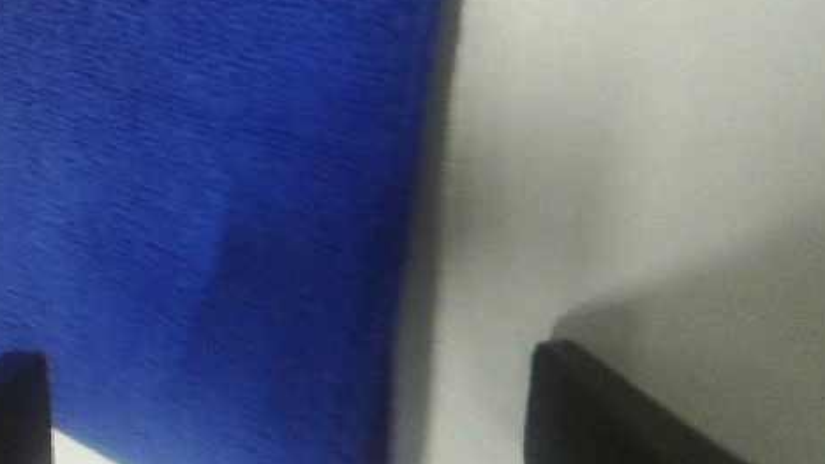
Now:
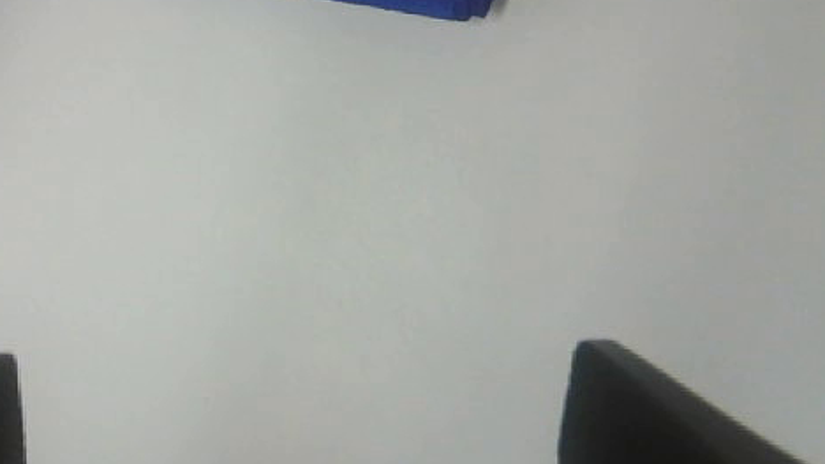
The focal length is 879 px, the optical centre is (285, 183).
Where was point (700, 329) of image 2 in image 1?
out of view
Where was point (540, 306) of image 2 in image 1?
out of view
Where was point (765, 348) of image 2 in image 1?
out of view
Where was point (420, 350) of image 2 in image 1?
out of view
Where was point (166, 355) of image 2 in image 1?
out of view
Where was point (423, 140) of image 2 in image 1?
out of view
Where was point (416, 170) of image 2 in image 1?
out of view
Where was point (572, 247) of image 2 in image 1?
out of view
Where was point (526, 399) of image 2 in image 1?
out of view
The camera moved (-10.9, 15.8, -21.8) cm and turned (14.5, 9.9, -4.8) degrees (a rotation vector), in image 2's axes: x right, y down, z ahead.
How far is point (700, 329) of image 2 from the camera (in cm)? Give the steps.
Same point in image 1: out of view, so can't triangulate
Depth ≈ 33.0 cm
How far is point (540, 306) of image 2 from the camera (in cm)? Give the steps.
Same point in image 1: out of view, so can't triangulate
Depth ≈ 35.0 cm
